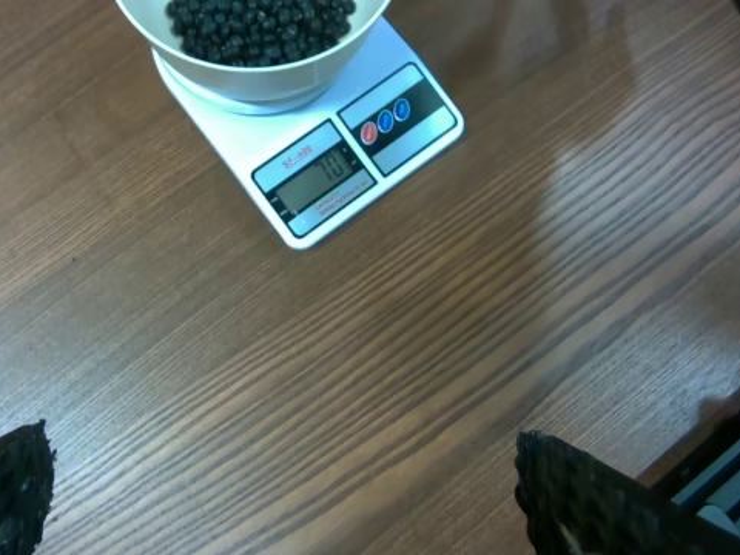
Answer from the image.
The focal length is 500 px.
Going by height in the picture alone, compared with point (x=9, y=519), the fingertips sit higher.
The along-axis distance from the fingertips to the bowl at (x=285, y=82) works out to 0.223 metres.
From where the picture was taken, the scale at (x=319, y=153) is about 0.333 metres away.
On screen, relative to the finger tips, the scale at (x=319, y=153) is higher.
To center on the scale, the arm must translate right.
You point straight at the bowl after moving 0.006 metres left and 0.048 metres up.
